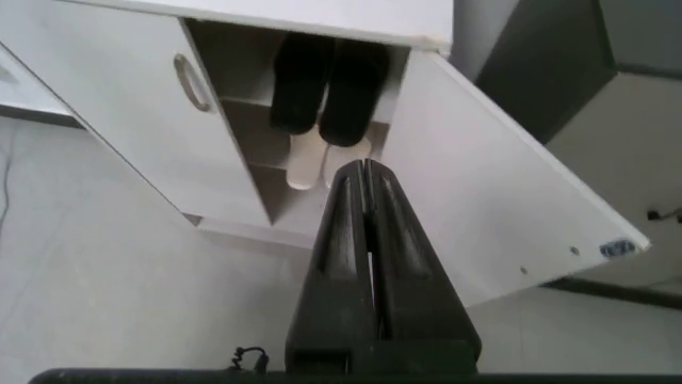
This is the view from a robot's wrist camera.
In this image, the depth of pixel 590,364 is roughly 108 cm.
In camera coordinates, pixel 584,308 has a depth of 114 cm.
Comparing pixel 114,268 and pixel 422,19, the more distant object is pixel 114,268.
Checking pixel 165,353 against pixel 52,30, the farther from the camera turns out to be pixel 165,353.
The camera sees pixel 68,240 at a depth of 117 cm.
